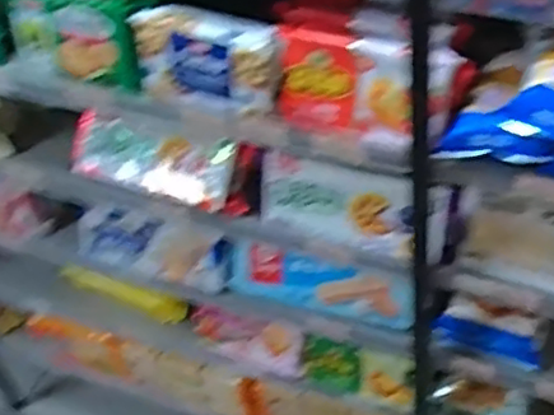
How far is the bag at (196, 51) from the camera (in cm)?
82.9
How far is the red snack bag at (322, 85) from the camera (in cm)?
79.5
